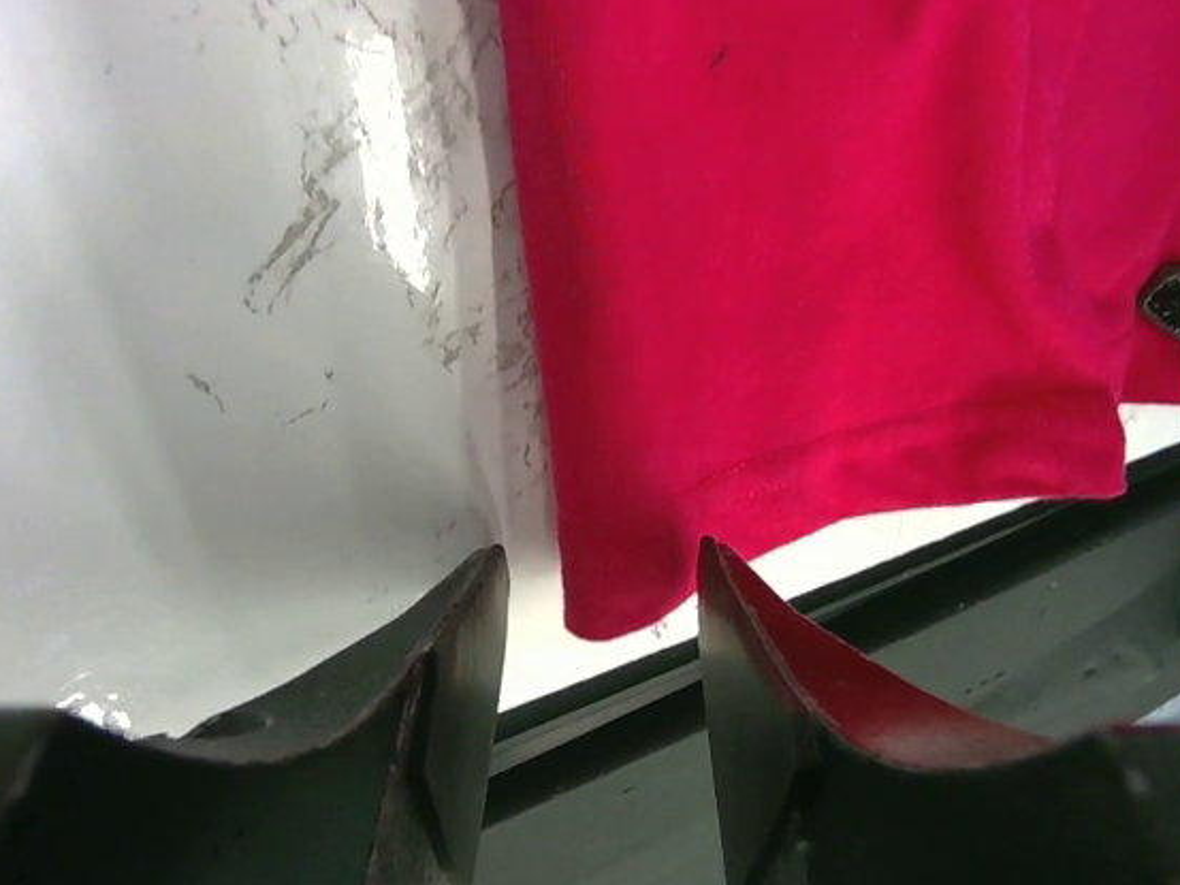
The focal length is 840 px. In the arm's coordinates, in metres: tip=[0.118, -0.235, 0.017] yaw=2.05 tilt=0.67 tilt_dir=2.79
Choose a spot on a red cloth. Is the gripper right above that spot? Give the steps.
Red cloth: pixel (856, 199)
Going straight down, the gripper lands at: (595, 568)
Gap right in the image ≈ 0.056 m
Gap up in the image ≈ 0.059 m
Image right, in the arm's axes = (cos(yaw), sin(yaw)) = (cos(2.05), sin(2.05)) = (-0.461, 0.887)
Image up, in the arm's axes = (-sin(yaw), cos(yaw)) = (-0.887, -0.461)
Move = gap right · image right + gap up · image up = 0.056 · (-0.461, 0.887) + 0.059 · (-0.887, -0.461) = (-0.078, 0.022) m
New position = tip + move = (0.118, -0.235) + (-0.078, 0.022) = (0.040, -0.213) m
Length of the move = √((-0.078)² + 0.022²) = 0.081 m
Lined up (within 0.02 m)? 0.081 ≥ 0.02, so no
